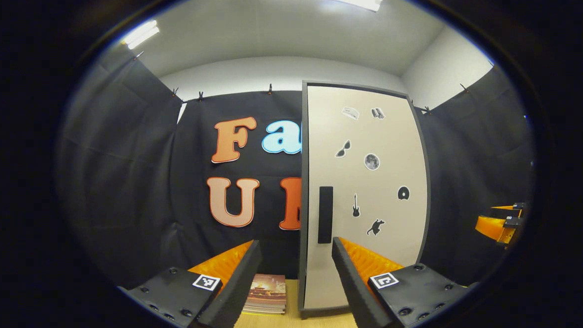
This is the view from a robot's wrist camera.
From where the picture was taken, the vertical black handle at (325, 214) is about 0.338 m away.
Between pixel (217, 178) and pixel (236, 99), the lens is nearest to pixel (217, 178).
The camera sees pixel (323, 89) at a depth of 0.422 m.
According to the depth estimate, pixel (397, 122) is 0.372 m from the camera.
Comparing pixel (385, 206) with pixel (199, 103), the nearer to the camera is pixel (385, 206).
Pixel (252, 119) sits 0.899 m from the camera.
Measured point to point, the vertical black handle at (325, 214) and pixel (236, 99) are 0.979 m apart.
